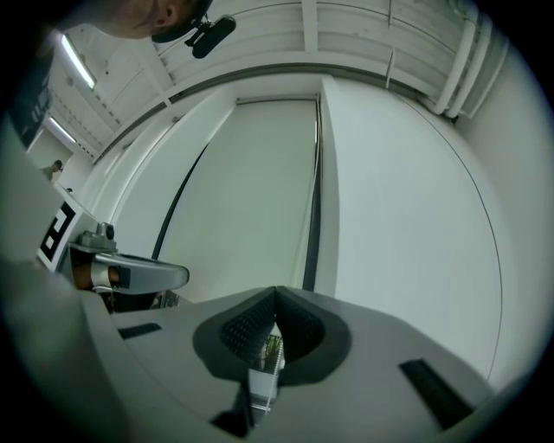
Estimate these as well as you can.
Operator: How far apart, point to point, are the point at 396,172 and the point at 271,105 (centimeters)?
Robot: 110.4 centimeters
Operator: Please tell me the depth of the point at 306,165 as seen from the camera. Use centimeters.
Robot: 58.9 centimeters
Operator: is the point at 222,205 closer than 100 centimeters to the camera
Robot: yep
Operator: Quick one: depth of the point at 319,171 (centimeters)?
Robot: 56.1 centimeters
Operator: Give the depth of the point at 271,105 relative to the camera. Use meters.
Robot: 0.866 meters
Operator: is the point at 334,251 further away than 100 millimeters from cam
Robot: yep
